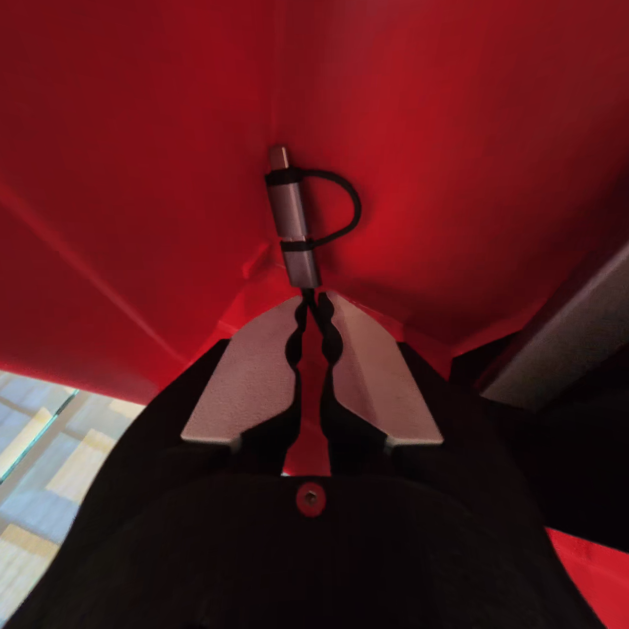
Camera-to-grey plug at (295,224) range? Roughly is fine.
Around 11 centimeters

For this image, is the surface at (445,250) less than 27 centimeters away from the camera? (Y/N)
Y

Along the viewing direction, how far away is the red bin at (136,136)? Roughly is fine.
Around 5 centimeters

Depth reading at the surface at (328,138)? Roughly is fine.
Around 9 centimeters

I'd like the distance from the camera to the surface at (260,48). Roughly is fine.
Around 7 centimeters

